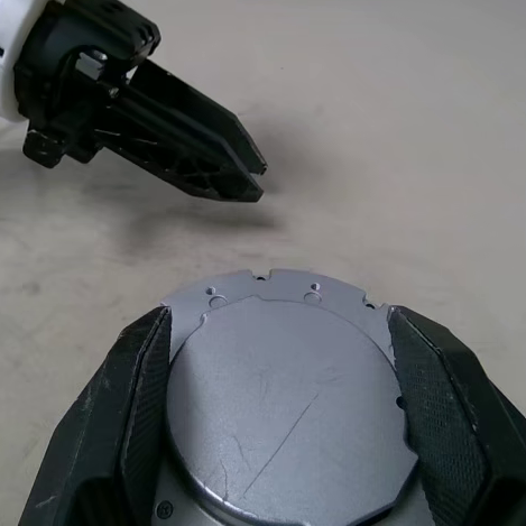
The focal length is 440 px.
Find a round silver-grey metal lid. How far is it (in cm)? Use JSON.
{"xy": [286, 420], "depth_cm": 8.7}
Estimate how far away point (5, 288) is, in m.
0.17
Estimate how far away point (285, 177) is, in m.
0.22
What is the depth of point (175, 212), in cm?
20.1
